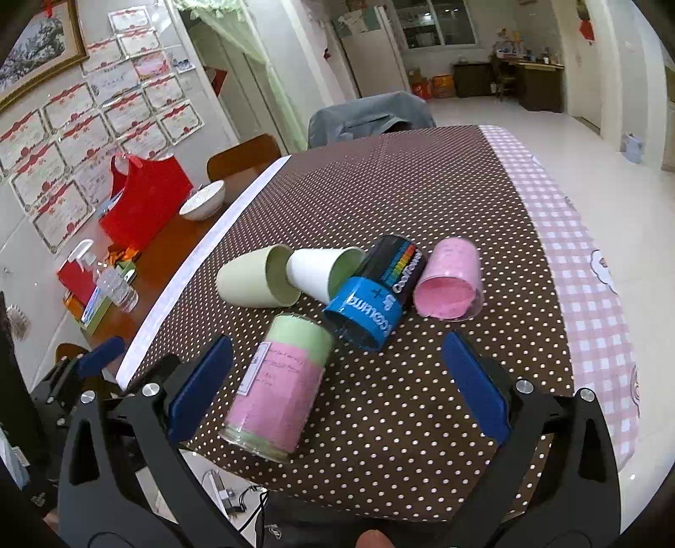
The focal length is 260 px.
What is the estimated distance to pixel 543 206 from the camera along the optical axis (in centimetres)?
29.7

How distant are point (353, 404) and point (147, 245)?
92.1 cm

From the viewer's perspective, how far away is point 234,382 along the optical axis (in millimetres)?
273

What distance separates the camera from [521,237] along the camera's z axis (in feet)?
0.905

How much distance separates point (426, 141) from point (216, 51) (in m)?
2.288

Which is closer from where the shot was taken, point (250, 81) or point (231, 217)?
point (231, 217)

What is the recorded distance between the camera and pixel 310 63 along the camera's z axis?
1.713 meters

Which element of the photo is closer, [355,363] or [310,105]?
[355,363]

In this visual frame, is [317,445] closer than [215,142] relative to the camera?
Yes

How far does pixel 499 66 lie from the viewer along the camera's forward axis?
97.30 inches

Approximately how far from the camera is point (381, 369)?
238mm

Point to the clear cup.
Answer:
(276, 382)

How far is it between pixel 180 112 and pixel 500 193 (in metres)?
1.509

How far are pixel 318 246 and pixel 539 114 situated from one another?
12.415 ft

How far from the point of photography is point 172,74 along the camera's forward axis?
90.2 cm

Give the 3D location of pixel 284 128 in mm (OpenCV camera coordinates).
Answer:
(-501, -1361, 2152)

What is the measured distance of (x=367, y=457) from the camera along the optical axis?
0.594 ft

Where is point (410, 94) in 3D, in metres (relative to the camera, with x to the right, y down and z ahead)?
(0.267, -0.654, 0.763)
